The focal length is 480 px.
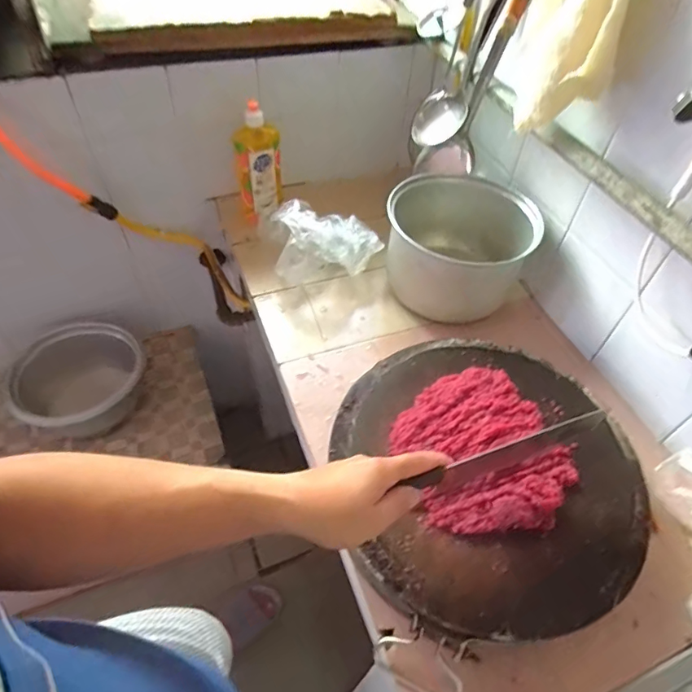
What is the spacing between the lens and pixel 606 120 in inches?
23.94

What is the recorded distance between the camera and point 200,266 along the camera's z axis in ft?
3.626

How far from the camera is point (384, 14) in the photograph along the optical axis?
0.793 meters

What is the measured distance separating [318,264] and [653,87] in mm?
510

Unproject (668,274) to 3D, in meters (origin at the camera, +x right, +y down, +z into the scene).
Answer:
(0.396, -0.087, 0.584)

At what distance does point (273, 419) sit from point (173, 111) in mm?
942

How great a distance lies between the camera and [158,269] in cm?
108.4

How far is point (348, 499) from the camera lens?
1.248 ft

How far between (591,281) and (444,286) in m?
0.218

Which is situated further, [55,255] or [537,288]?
[55,255]

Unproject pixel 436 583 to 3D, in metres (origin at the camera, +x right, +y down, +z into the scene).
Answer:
(0.092, 0.240, 0.482)

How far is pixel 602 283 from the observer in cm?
68.9

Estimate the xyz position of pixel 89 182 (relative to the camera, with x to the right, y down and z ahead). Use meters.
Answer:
(-0.549, -0.350, 1.022)

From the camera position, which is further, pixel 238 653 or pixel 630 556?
pixel 238 653

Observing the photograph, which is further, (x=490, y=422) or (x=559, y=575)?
(x=490, y=422)

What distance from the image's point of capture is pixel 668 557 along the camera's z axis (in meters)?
0.551

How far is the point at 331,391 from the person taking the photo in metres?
0.690

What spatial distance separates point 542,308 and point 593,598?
46.4 cm

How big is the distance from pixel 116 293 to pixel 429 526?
3.010ft

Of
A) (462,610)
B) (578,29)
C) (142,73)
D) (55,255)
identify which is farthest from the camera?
(55,255)

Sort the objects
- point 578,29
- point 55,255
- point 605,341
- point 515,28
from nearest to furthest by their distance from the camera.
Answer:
point 578,29, point 515,28, point 605,341, point 55,255

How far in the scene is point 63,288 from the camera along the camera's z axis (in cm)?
105.5

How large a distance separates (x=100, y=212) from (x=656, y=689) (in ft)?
3.478
